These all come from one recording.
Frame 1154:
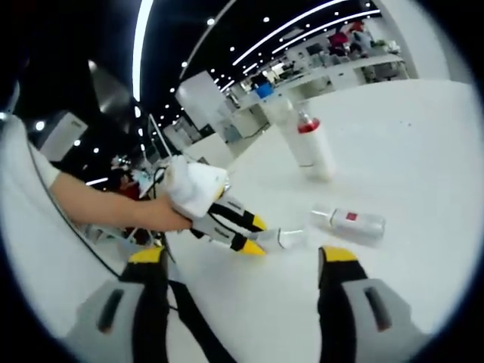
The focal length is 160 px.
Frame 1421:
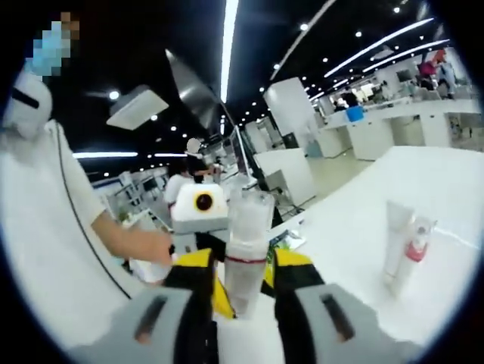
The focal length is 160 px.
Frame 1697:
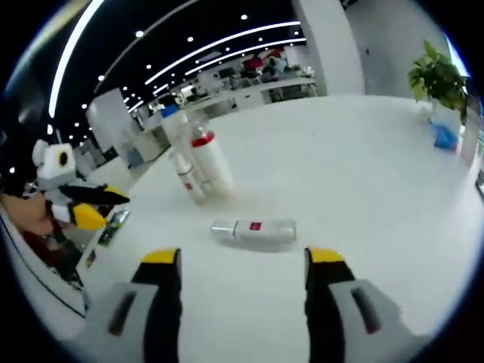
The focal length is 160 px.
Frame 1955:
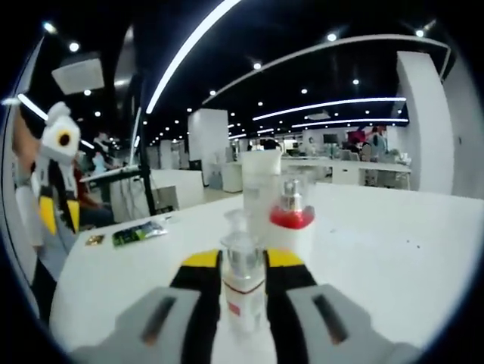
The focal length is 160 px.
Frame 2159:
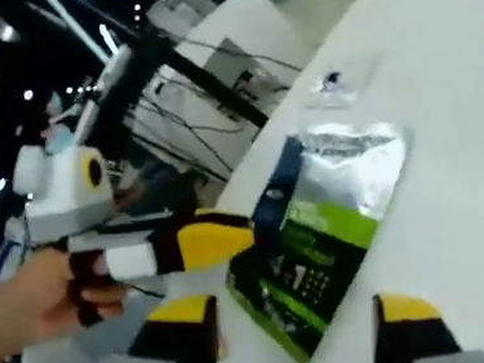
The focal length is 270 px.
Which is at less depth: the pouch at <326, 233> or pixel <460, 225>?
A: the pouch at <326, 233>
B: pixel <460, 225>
B
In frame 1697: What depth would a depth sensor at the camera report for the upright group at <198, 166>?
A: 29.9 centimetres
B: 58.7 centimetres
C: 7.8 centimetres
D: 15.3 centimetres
A
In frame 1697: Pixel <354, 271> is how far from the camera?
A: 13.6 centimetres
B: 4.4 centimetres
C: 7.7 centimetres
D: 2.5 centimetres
A
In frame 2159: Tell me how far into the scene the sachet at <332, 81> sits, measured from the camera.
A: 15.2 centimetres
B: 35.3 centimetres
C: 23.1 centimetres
C
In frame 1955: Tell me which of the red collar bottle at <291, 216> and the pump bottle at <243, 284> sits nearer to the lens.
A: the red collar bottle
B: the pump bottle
B
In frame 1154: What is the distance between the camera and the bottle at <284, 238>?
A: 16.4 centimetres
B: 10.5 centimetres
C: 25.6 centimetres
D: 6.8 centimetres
C
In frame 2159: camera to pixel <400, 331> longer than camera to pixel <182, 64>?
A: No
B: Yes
A
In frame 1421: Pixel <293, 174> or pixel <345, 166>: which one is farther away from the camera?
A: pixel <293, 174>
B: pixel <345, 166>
B
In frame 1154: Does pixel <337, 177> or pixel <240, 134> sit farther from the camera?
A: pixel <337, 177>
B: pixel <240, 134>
B
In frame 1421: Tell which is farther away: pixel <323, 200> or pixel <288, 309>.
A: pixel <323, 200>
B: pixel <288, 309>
A
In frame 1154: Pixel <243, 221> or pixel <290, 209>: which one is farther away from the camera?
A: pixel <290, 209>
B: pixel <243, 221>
A
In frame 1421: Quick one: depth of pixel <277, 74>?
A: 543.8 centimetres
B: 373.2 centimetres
B
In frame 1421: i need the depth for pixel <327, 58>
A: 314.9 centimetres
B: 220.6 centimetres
A
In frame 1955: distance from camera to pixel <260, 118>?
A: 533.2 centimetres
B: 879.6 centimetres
A
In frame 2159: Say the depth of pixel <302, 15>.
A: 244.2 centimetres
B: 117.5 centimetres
A
